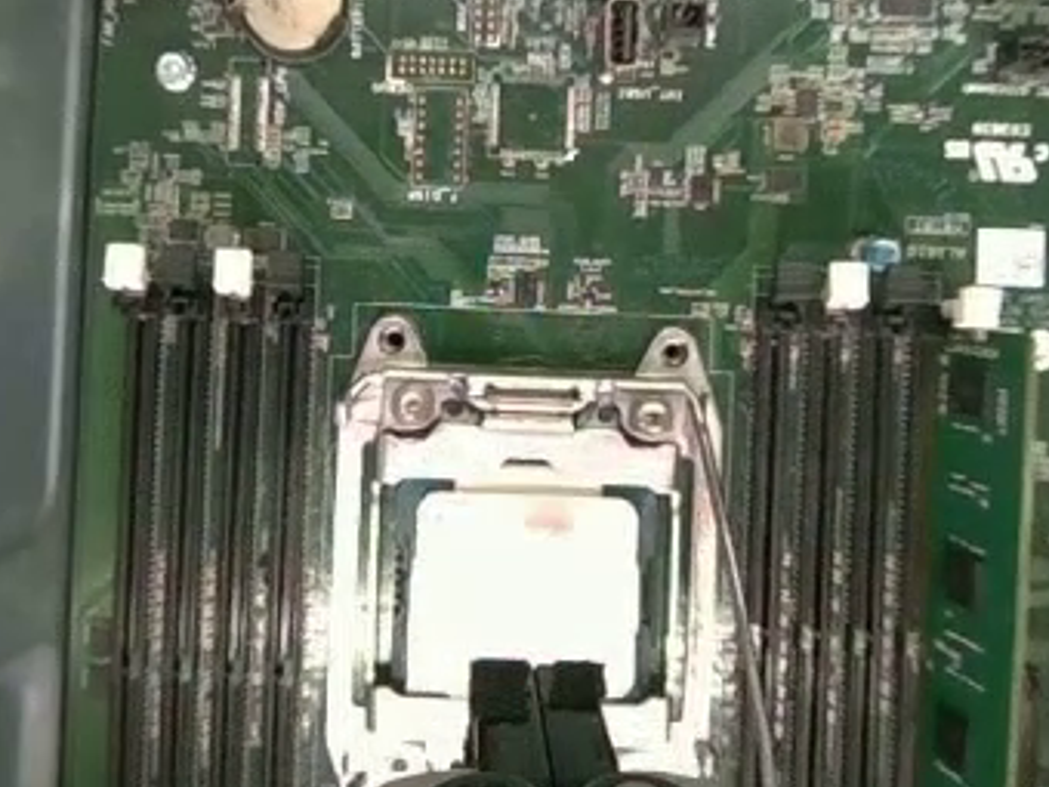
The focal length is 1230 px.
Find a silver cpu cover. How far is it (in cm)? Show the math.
Location: (507, 405)
Opposite edges: (335, 555), (714, 565)
Size in pixels = sqrt((714 - 335)^2 + (565 - 555)^2) = 379 px
Real size: about 7.4 cm
Depth = focal length * real size / size in pixels = 1230 * 7.4 / 379 = 24.0 cm
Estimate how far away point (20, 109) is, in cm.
21.8
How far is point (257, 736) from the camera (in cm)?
24.1
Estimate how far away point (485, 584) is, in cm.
23.4
